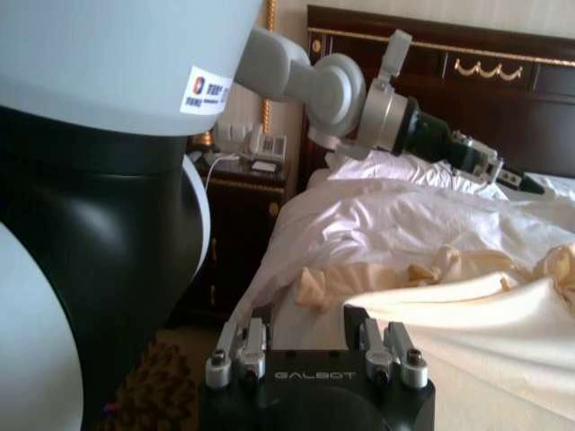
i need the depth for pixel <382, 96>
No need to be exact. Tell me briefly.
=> About 42 centimeters from the camera.
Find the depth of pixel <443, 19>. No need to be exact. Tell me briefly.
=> Close to 153 centimeters.
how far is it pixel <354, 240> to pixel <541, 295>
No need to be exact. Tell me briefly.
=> I'd say 37 centimeters.
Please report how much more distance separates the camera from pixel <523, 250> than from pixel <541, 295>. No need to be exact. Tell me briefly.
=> Estimated 21 centimeters.
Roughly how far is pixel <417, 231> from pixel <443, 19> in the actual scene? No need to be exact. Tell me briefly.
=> Somewhere around 124 centimeters.
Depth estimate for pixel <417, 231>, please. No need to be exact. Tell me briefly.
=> It's roughly 75 centimeters from the lens.
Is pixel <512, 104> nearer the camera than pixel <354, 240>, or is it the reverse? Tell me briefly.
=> Pixel <354, 240> sits closer.
